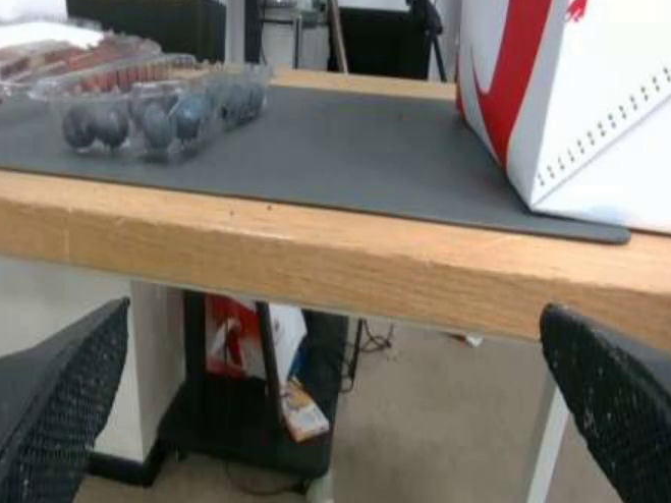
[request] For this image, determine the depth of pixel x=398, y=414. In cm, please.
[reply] Approximately 146.5 cm.
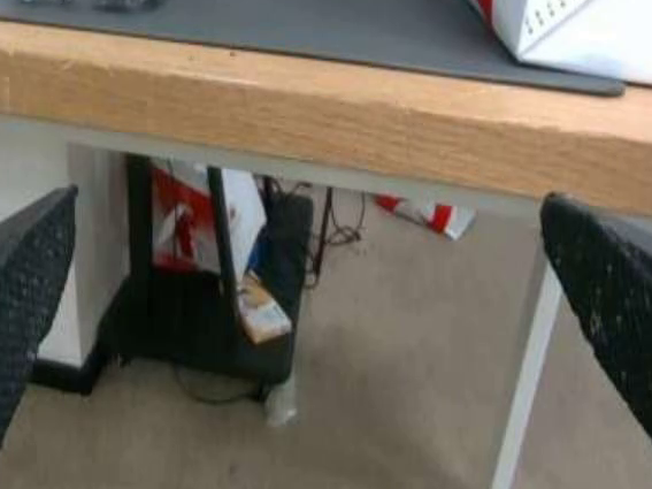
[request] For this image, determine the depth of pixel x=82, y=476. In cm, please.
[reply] Approximately 102.8 cm.
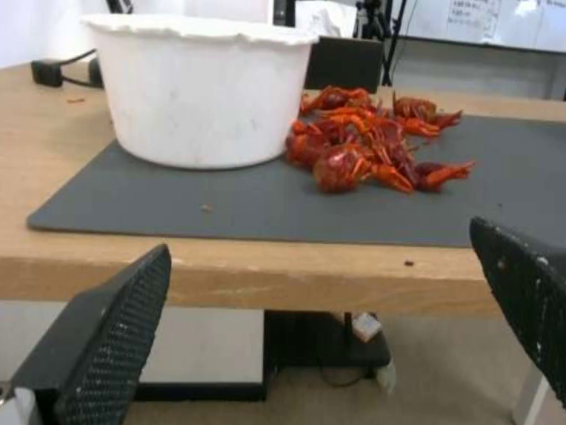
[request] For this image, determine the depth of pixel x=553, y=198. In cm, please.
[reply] Approximately 33.0 cm.
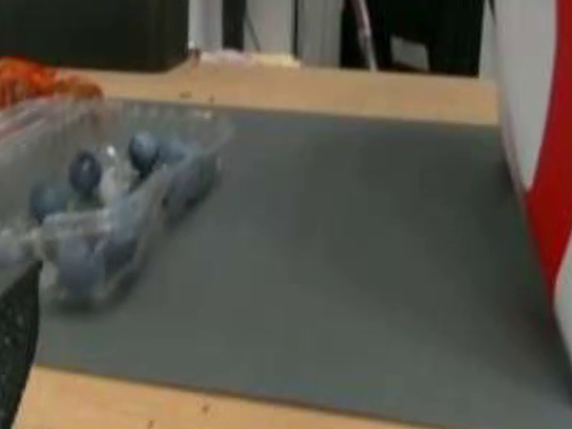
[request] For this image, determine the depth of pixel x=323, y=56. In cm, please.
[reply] Approximately 246.4 cm.
